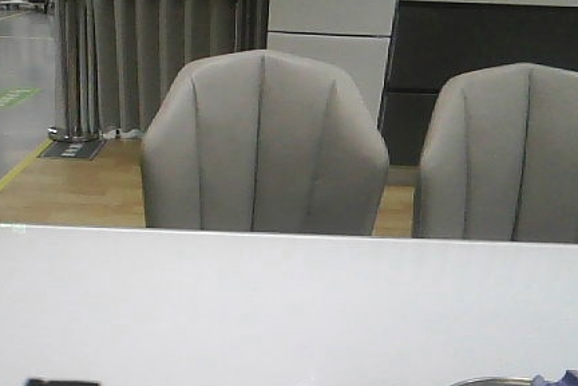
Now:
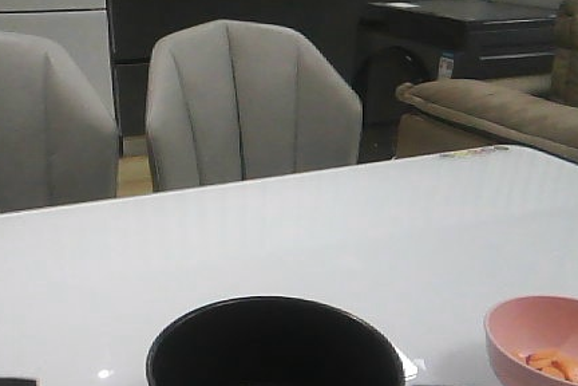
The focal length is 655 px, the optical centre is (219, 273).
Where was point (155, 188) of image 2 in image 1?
[415, 228]
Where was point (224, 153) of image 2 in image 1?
[497, 204]
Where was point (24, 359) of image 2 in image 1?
out of view
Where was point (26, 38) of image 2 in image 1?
[317, 65]
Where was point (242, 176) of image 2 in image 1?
[514, 232]
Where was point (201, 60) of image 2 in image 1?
[493, 104]
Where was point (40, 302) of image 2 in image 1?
[296, 332]
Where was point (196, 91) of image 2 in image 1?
[480, 136]
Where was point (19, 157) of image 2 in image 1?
[286, 177]
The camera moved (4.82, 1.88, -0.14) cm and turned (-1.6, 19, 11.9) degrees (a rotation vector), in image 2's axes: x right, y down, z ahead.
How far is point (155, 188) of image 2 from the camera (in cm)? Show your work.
In image 1: (415, 228)
Lens distortion: small
Corrected for the turn = (415, 228) rotated by (1.6, -19, -11.9) degrees = (179, 196)
Parallax in x = 179 − 155 = 24 px
Pixels from centre = 179 − 219 = -40 px
Depth = (focal length × move right − pixels from centre × move ahead) ÷ parallax = (655 × 4.82 − (-40) × (-0.14)) ÷ 24 = (3157.1 − 5.6) ÷ 24 = 3151.5 ÷ 24 = 131.3 cm
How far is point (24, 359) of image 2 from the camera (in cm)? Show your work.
In image 1: out of view, so can't triangulate
Estimated depth ≈ 59.0 cm
